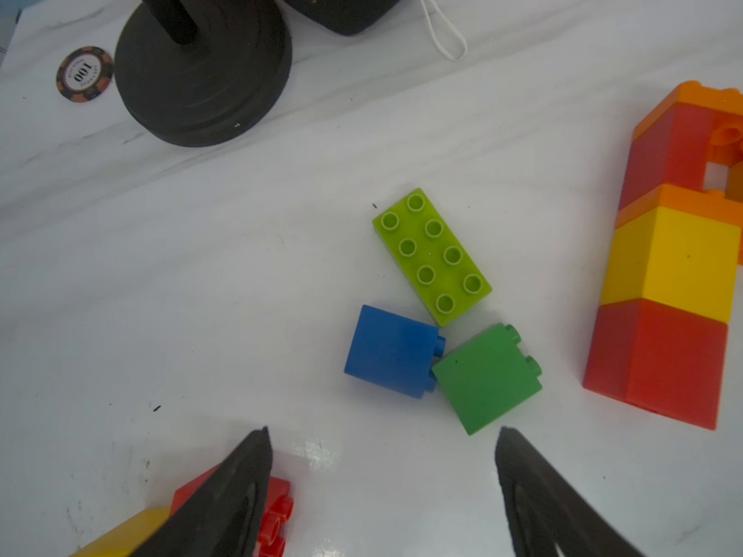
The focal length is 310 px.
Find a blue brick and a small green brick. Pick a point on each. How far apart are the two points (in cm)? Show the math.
Blue brick: pixel (396, 345), depth ≈ 14.6 cm
Small green brick: pixel (486, 376), depth ≈ 14.0 cm
Gap in the image plane ≈ 4.2 cm
Depth gap = 14.6 - 14.0 = 0.6 cm
Distance = √(gap in the image plane² + depth gap²) = √(4.2² + 0.6²) = 4.2 cm
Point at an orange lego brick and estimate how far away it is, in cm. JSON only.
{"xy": [728, 101], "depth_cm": 13.7}
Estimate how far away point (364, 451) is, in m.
0.15
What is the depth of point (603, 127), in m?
0.17
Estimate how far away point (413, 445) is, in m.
0.15
